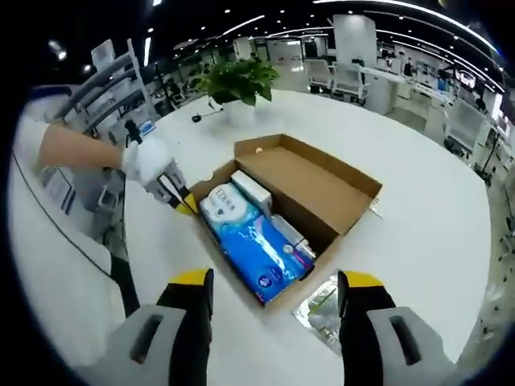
Input: Tell me how wide the blue soft pack seen at (269,264) is.
[A] 5.4 centimeters [B] 3.1 centimeters [C] 9.3 centimeters
Output: [C] 9.3 centimeters
Input: For the cardboard box seen at (323,195) and the leafy green plant seen at (242,80), which is farther from the camera?
[A] the leafy green plant [B] the cardboard box
Output: [A] the leafy green plant
Input: Distance of the blue soft pack seen at (269,264) from the lens?
[A] 9.0 centimeters [B] 24.0 centimeters [C] 5.5 centimeters [D] 14.7 centimeters
Output: [B] 24.0 centimeters
